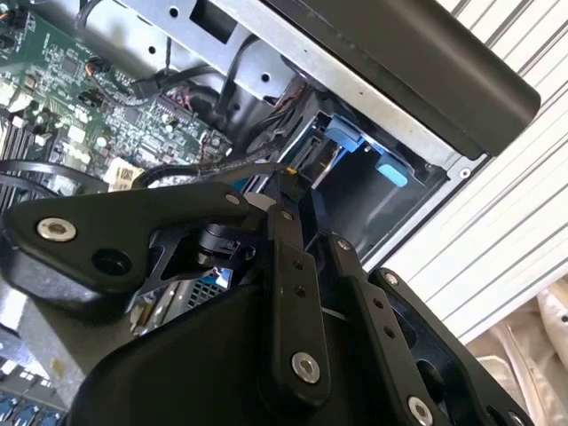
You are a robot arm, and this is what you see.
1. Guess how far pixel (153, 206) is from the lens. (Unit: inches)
3.5 in from the camera.
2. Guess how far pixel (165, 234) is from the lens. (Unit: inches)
3.5 in from the camera.
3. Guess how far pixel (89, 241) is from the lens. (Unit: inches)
2.7 in from the camera.
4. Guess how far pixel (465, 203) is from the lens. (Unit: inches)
13.9 in from the camera.
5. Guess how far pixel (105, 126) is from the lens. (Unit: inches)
12.1 in from the camera.
